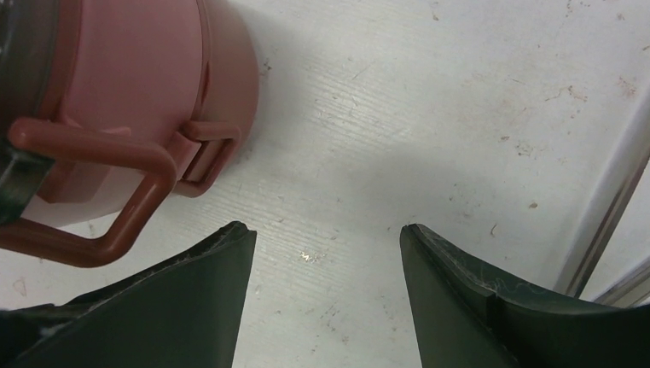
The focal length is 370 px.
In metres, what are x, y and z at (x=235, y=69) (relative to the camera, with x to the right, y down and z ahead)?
(-0.044, -0.057, 0.183)

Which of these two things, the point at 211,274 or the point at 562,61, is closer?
the point at 211,274

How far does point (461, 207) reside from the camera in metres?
0.23

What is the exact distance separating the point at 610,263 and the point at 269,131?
0.761 feet

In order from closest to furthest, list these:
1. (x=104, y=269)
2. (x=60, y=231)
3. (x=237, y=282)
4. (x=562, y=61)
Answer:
(x=60, y=231)
(x=237, y=282)
(x=562, y=61)
(x=104, y=269)

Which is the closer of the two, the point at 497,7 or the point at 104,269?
the point at 497,7

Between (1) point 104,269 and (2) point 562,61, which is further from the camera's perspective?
(1) point 104,269

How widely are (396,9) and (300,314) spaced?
20.9cm

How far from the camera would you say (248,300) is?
259 mm

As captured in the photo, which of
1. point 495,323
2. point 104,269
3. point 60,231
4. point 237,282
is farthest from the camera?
point 104,269

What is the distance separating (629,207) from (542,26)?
12.4 cm

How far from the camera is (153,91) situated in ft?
0.37

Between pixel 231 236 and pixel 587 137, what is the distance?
220mm

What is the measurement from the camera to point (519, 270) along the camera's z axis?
9.20 inches

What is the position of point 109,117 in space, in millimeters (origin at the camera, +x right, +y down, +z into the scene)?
(-56, -17, 97)

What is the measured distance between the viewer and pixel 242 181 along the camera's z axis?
0.826ft

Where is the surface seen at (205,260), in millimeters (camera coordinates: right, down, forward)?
(-32, 20, 99)

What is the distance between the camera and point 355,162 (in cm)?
24.1

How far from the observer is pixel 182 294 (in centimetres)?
8.2

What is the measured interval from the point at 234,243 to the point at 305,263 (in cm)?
13.4

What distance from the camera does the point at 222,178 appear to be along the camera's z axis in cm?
25.3

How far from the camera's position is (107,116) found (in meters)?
0.10

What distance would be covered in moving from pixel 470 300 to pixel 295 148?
18.2 cm
